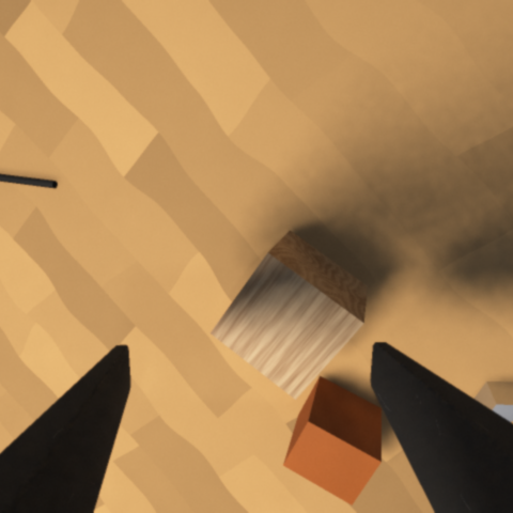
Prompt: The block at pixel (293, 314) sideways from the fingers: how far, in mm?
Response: Right: 20 millimetres.

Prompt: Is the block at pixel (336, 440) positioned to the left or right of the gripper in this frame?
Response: Right.

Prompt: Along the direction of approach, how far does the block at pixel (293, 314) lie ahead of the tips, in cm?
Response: 3.0 centimetres.

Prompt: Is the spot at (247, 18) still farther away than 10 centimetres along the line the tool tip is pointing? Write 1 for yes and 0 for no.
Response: 0

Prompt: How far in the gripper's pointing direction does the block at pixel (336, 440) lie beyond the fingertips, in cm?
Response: 3.0 centimetres.

